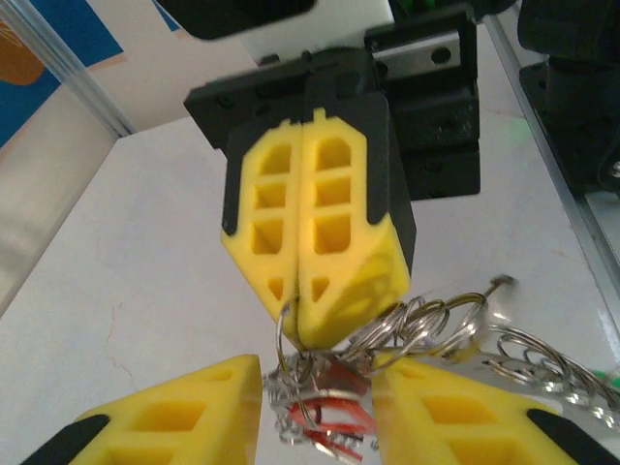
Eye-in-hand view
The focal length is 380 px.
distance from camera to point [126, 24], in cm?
66.5 centimetres.
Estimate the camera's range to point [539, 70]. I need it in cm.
42.9 centimetres.
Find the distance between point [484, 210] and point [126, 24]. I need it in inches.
26.6 inches.
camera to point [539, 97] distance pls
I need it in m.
0.402 metres.
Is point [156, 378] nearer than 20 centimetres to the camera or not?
Nope.
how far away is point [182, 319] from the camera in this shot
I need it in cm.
40.4 centimetres.
